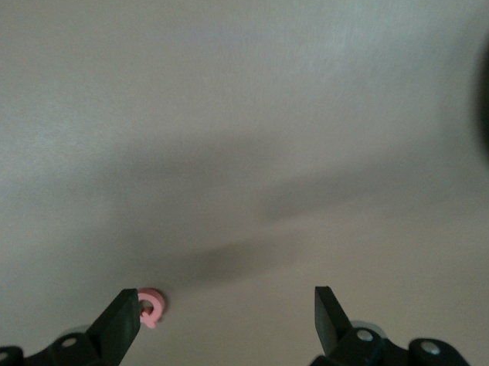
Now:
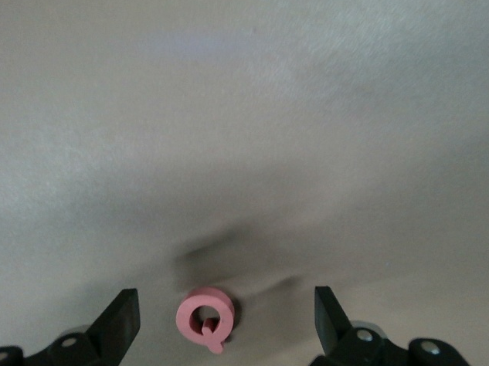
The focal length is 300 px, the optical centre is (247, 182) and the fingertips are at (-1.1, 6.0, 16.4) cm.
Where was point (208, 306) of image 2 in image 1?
[146, 300]
